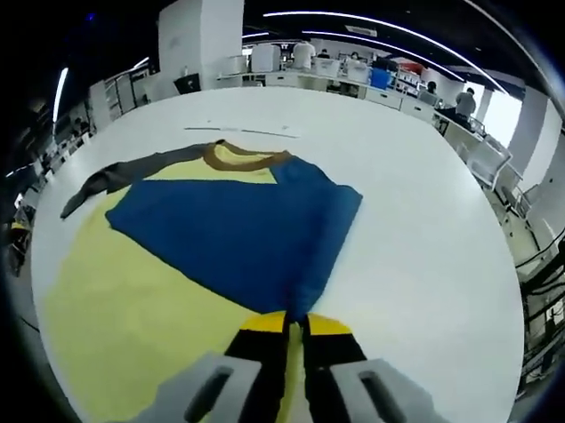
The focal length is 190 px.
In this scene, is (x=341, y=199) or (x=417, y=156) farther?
(x=417, y=156)

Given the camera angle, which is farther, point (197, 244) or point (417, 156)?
point (417, 156)

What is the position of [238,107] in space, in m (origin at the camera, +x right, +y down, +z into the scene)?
(-0.134, -0.310, 0.487)

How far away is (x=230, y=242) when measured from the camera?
15.5 cm

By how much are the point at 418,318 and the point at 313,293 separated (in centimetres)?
9.6

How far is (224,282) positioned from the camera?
0.429ft

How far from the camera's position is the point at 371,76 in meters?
1.550

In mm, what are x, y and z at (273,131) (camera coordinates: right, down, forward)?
(-18, -155, 338)

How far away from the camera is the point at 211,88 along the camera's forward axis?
2.124 meters

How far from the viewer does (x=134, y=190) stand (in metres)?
0.212

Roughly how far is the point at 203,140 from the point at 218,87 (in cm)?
263.4

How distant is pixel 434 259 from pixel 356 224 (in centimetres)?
9.7

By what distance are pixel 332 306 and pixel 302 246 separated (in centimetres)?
5.2

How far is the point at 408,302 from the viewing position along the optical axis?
0.379 ft

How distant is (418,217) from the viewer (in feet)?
0.601

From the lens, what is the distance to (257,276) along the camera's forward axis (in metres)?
0.132

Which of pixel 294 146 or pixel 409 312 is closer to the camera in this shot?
pixel 409 312

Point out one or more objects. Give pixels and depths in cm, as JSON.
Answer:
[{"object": "blue sleeve", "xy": [238, 235], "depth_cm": 16.0}, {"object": "thin pale strip", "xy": [251, 131], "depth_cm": 34.1}, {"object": "brown collar", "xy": [239, 157], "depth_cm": 25.7}]
